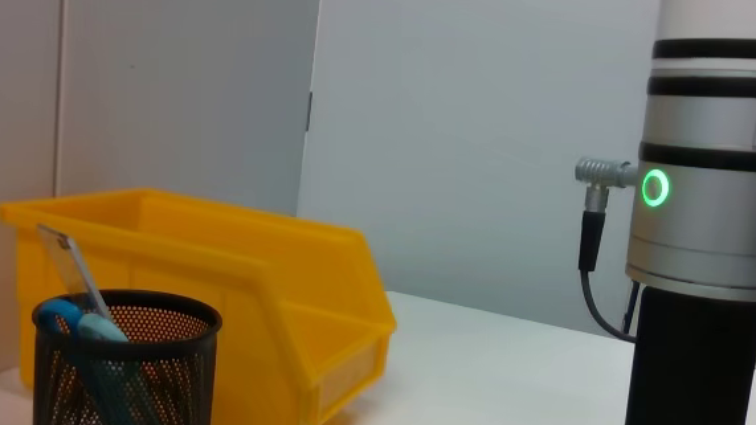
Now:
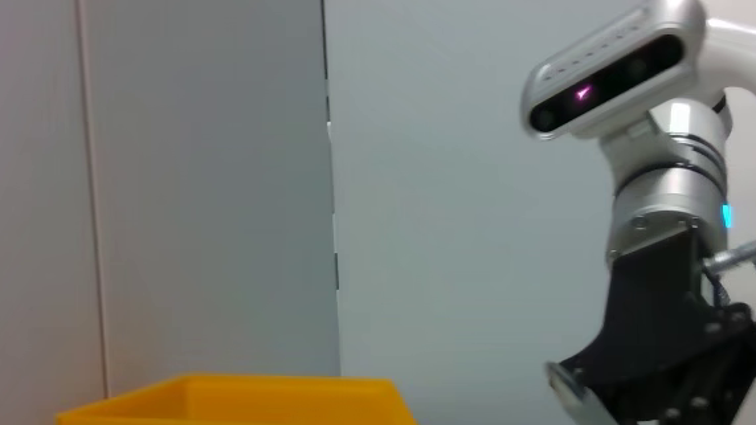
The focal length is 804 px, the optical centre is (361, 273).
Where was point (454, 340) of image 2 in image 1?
[418, 206]
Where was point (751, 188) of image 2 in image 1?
hidden
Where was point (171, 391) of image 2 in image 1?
[125, 203]
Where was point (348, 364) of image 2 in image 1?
[306, 212]
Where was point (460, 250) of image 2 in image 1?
[443, 114]
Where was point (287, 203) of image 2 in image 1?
[272, 25]
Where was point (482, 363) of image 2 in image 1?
[442, 233]
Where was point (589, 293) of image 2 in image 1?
[564, 181]
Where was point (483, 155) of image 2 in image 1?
[488, 14]
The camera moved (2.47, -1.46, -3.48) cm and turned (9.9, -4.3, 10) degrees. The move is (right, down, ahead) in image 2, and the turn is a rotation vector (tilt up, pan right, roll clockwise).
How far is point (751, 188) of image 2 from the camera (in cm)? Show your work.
Match in image 1: hidden, so can't triangulate
Depth ~ 246.6 cm
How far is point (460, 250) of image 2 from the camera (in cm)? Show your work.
Match in image 1: (443, 114)
Lens distortion: small
Without the rotation = (443, 114) rotated by (-9.9, 4.3, -10) degrees = (485, 237)
Disparity in x = 485 - 460 = 25 px
Pixels from centre = 485 - 361 = 124 px
Depth = (focal length * move right - pixels from centre * move ahead) / disparity = (804 * 2.47 - 124 * (-3.48)) / 25 = (1985.88 - (-431.52)) / 25 = 2417.4 / 25 = 96.7 cm
